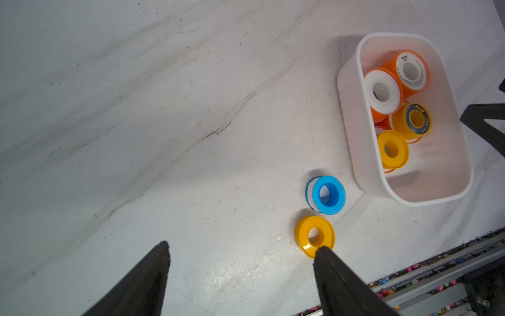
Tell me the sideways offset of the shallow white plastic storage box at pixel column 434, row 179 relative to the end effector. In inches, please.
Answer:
Probably 12.1 in to the right.
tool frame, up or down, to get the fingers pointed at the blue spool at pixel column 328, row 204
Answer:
For pointing at the blue spool at pixel column 328, row 204, the required vertical shift in the gripper's own frame is down.
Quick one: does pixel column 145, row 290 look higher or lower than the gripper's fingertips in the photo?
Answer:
Pixel column 145, row 290 is lower in the photo.
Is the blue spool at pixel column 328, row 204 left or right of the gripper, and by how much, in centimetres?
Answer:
12.4 cm to the right to line up with the blue spool at pixel column 328, row 204.
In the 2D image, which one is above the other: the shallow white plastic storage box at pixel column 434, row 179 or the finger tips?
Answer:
The shallow white plastic storage box at pixel column 434, row 179 appears above the finger tips in the 2D image.
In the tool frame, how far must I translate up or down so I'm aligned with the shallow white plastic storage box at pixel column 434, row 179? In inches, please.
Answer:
In the gripper frame, the vertical correction needed to align with the shallow white plastic storage box at pixel column 434, row 179 is 3.0 in down.
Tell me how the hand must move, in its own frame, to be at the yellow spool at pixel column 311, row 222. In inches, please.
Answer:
The TCP reaches the yellow spool at pixel column 311, row 222 after a tool-frame translation of 3.6 in to the right, 4.3 in down and 5.0 in forward.
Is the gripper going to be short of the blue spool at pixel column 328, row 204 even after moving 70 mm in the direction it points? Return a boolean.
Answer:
true
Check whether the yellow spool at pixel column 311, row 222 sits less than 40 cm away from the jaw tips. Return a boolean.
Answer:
true
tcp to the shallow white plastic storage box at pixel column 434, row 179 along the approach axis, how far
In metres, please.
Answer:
0.182 m ahead.
